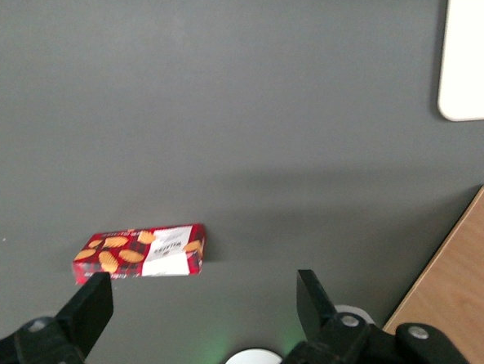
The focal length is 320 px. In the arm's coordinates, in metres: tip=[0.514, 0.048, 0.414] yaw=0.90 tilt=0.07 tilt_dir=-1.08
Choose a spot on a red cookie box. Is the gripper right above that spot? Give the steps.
Red cookie box: pixel (167, 249)
Spot straight below the gripper: (223, 148)
Gap right in the picture ≈ -0.094 m
Gap up in the picture ≈ -0.160 m
Picture right, in the arm's axes = (cos(yaw), sin(yaw)) = (cos(0.90), sin(0.90)) = (0.622, 0.783)
Picture up, in the arm's axes = (-sin(yaw), cos(yaw)) = (-0.783, 0.622)
Move = gap right × picture right + gap up × picture up = -0.094 × (0.622, 0.783) + (-0.160) × (-0.783, 0.622) = (0.067, -0.173) m
Goal = tip + move = (0.514, 0.048) + (0.067, -0.173) = (0.581, -0.125) m
Distance to move = √(0.067² + (-0.173)²) = 0.186 m
Lined up (within 0.02 m)? 0.186 ≥ 0.02, so no
